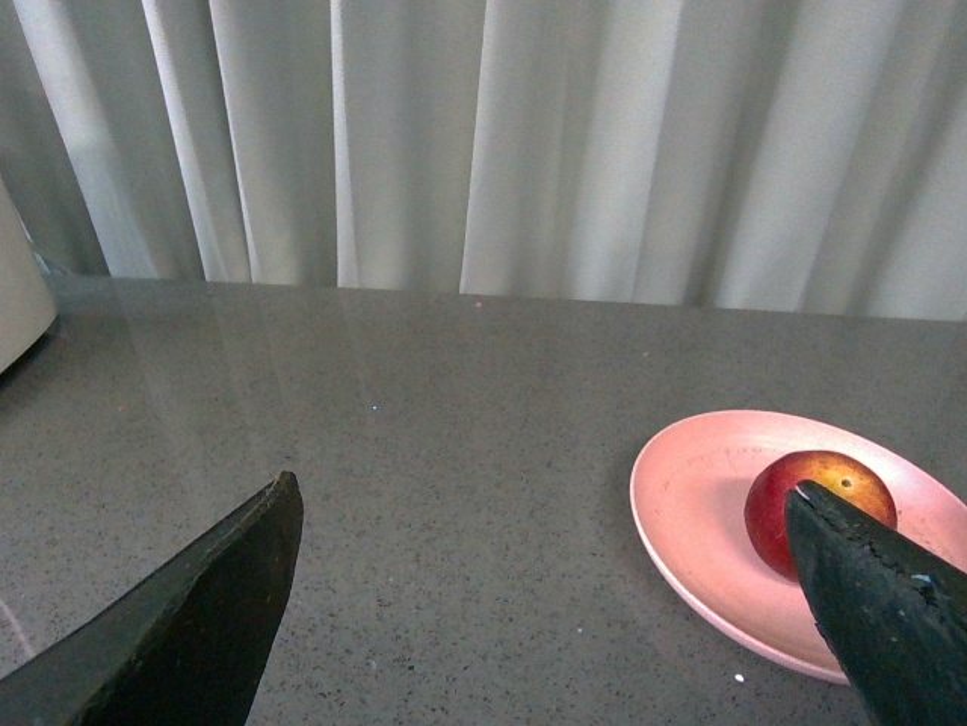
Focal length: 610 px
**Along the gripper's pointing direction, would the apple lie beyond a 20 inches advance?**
no

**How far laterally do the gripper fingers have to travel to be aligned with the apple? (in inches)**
right: 8.1 inches

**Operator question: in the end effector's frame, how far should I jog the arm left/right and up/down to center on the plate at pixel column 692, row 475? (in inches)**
right: 5.9 inches and down: 8.8 inches

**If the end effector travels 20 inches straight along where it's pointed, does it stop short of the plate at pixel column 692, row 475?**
no

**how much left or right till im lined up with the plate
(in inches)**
right: 5.9 inches

